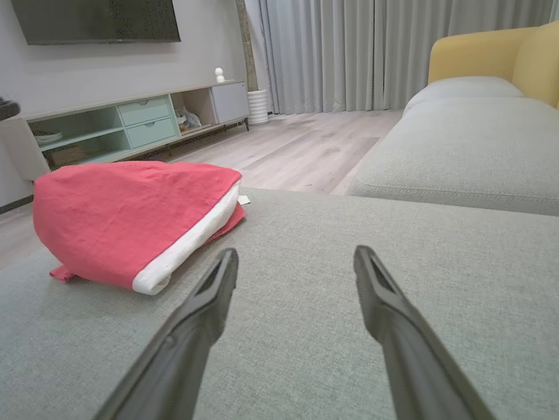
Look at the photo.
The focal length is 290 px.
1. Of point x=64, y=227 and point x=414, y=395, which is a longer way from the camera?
point x=64, y=227
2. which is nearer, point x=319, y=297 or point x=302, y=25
point x=319, y=297
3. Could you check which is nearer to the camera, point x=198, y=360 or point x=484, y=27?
point x=198, y=360
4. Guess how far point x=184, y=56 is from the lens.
2757 mm
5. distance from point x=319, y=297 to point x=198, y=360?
170 mm
